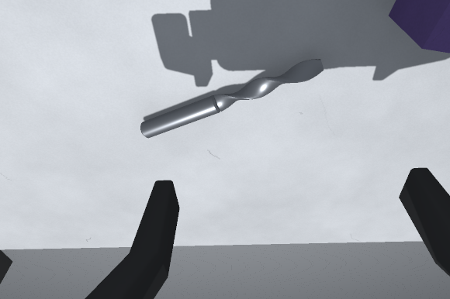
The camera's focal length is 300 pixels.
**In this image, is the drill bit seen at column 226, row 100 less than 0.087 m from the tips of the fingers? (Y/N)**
Y

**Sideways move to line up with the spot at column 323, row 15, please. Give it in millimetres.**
right by 20 mm

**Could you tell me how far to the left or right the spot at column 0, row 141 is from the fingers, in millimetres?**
left by 152 mm

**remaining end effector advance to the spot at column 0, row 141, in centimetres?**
6.4 cm

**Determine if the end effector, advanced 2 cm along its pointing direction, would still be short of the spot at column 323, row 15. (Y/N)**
Y

